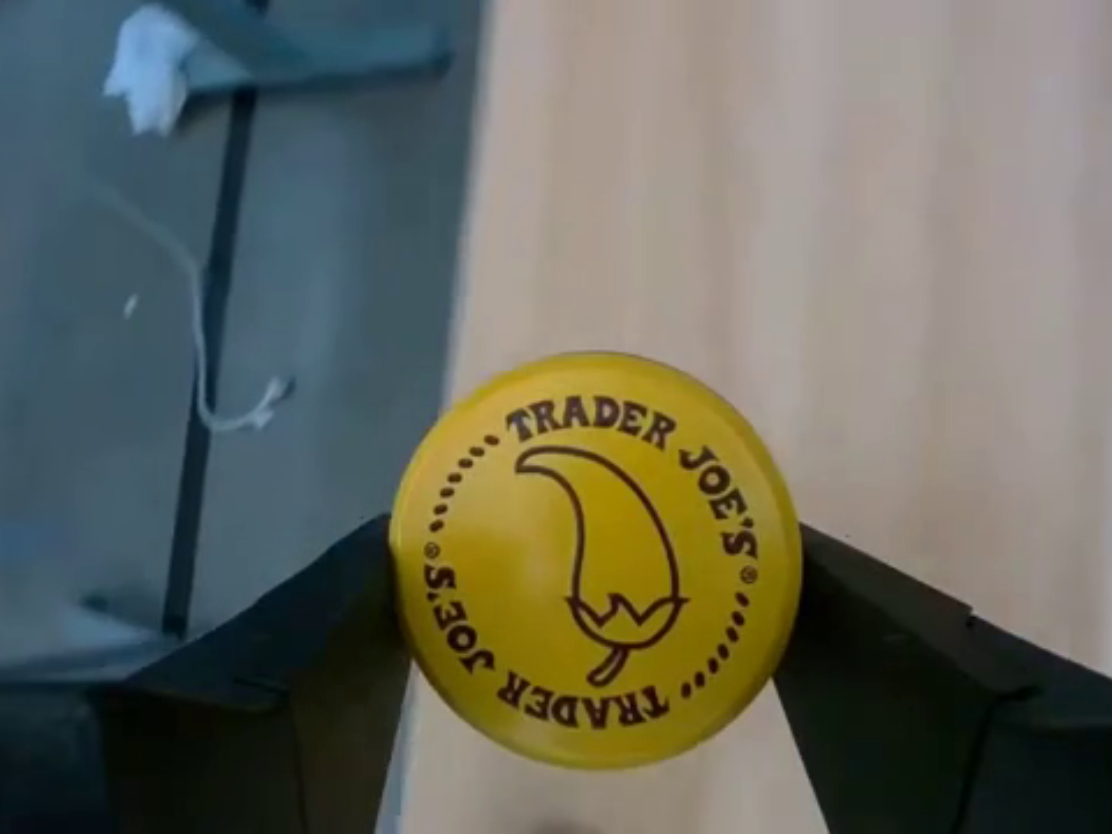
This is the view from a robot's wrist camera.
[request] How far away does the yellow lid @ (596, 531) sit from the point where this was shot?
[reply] around 83 millimeters
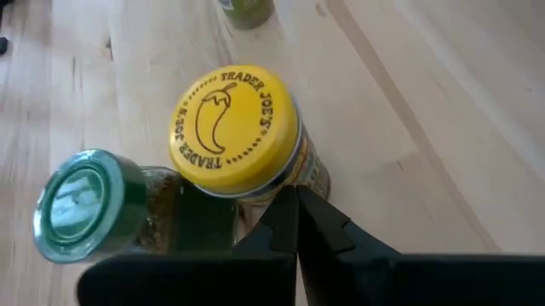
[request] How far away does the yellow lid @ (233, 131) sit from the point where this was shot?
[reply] around 98 millimeters
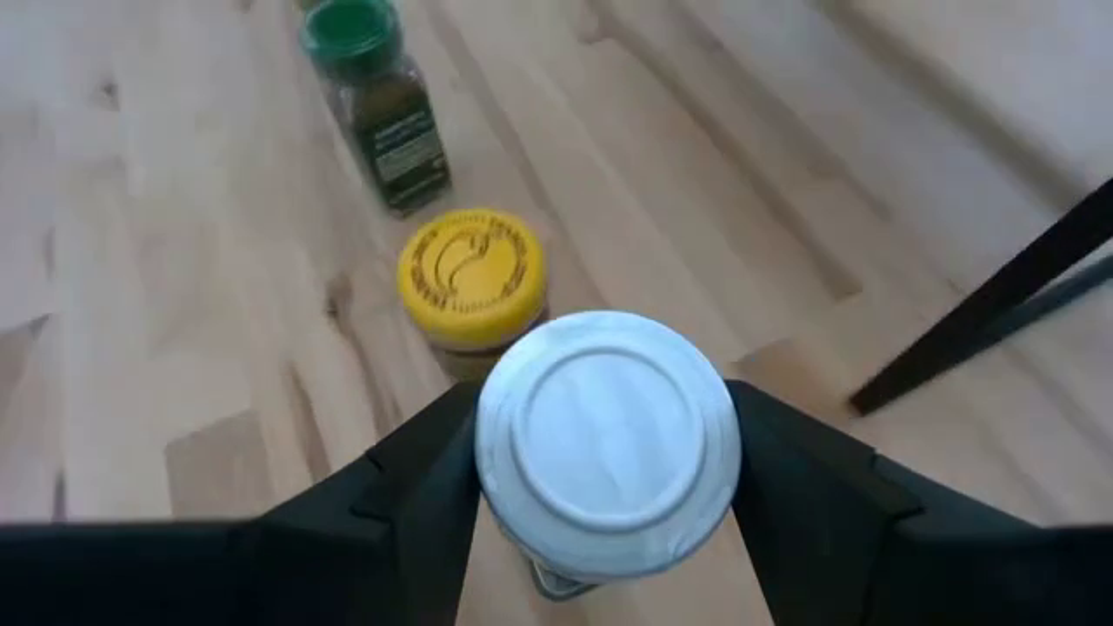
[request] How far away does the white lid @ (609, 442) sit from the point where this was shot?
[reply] around 91 millimeters
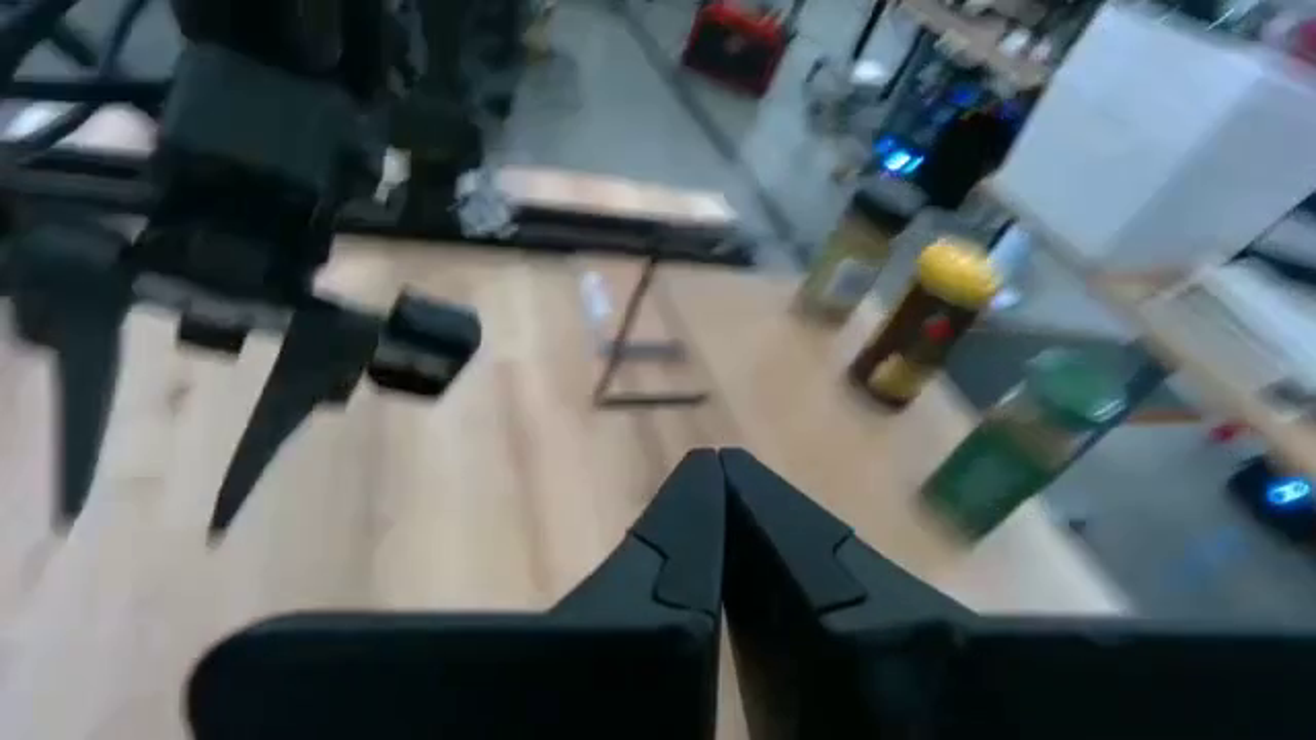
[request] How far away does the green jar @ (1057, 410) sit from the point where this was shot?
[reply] around 327 millimeters
